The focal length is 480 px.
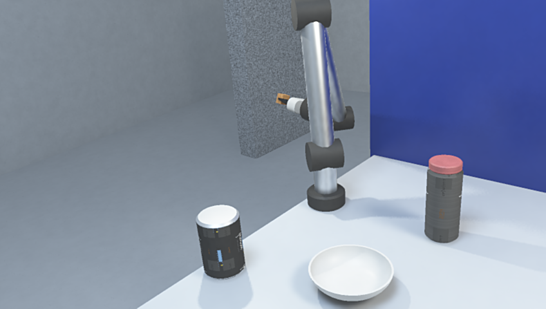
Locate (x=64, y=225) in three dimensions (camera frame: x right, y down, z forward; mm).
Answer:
(-1072, 365, 2450)

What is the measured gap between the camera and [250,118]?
297.1 cm

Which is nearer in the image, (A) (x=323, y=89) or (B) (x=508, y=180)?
(A) (x=323, y=89)

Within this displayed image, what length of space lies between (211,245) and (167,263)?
135.0 centimetres

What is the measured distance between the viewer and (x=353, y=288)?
2.522ft

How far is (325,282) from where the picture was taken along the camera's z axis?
78.3cm

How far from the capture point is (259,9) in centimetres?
282.2

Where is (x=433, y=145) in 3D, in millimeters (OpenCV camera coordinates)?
(384, -22, 1147)

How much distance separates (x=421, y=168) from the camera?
1171 millimetres

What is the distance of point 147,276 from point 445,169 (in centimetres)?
150.8

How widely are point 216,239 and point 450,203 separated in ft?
1.344

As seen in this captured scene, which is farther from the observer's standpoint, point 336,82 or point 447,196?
point 336,82

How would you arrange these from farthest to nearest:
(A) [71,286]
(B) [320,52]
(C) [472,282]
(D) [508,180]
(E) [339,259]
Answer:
1. (A) [71,286]
2. (D) [508,180]
3. (B) [320,52]
4. (E) [339,259]
5. (C) [472,282]

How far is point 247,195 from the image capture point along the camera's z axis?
259.7 centimetres

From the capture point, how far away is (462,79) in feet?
3.431

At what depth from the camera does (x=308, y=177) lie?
2.746 meters

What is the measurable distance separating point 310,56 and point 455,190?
1.222 ft
